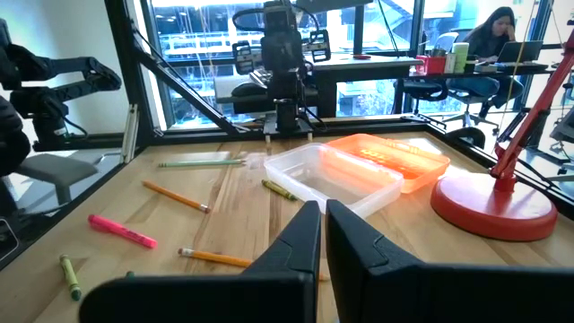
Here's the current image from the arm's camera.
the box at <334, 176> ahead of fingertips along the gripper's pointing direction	38.8 centimetres
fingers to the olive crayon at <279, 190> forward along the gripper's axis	33.9 centimetres
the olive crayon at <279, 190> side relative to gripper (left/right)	left
